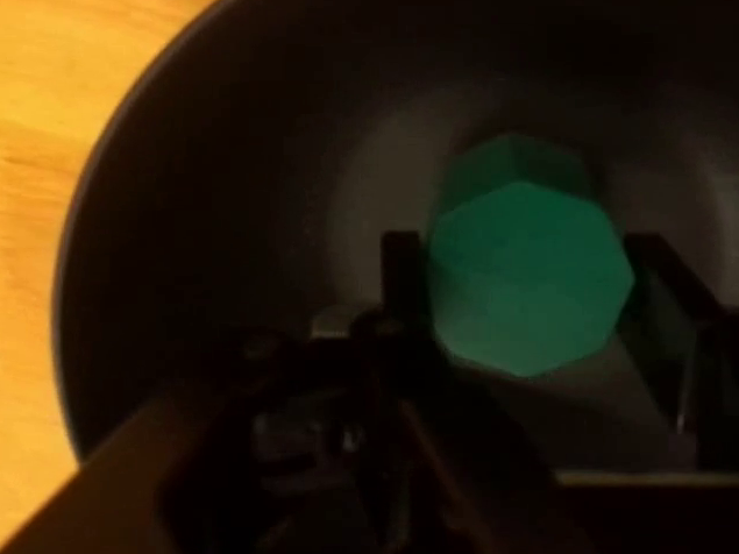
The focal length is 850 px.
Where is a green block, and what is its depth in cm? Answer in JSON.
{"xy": [528, 265], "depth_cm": 15.5}
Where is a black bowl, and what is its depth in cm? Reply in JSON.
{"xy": [617, 21], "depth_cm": 16.7}
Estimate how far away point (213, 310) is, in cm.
19.4
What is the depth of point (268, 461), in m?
0.116
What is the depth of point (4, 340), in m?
0.242
